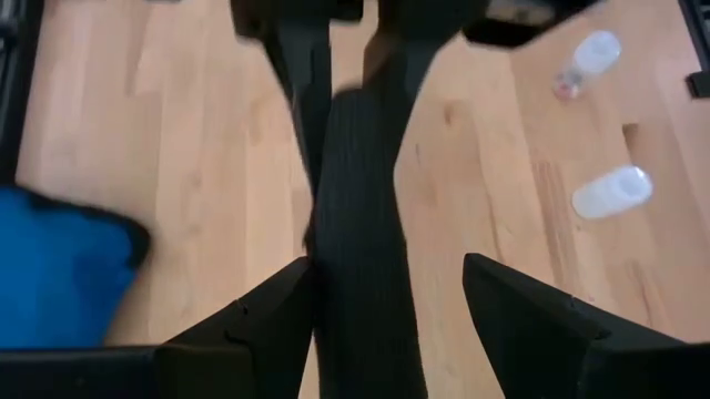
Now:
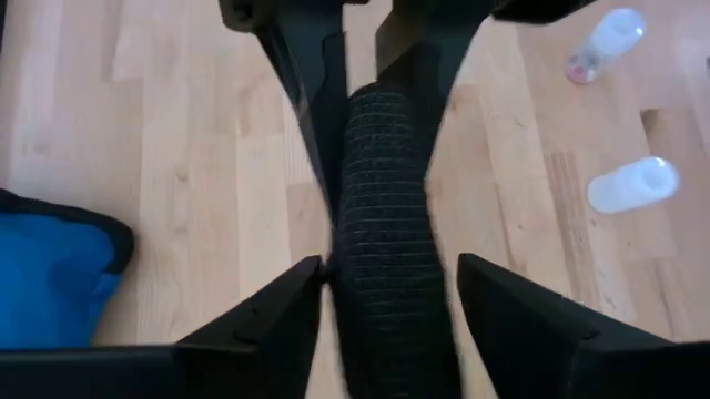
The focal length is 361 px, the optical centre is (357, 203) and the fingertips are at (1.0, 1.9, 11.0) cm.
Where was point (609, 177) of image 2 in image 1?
[591, 185]
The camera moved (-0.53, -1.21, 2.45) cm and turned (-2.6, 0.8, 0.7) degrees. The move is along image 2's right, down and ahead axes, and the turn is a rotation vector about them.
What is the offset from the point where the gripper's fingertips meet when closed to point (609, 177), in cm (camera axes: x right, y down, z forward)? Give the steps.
Match in image 1: (591, 185)
Lens distortion: small
With the camera's turn undone = (591, 185) rotated by (2.6, -0.8, -0.7) degrees = (584, 166)
Disparity in x = 584 - 609 = -25 px
Pixels from centre = 584 - 357 = 227 px
Depth = (focal length · move right - pixels from centre · move ahead) / disparity = (361 · (-0.53) - 227 · 2.45) / (-25) = (-191.33 - 556.15) / (-25) = -747.48 / (-25) = 29.9 cm
Right of the camera ≈ 21.2 cm
Down from the camera ≈ -2.1 cm
Offset = (right, down, depth) - fingertips = (21.2, -2.1, 29.9) - (1.0, 1.9, 11.0) = (20.2, -4.0, 18.9) cm
Would the fingertips close on that exact spot? no
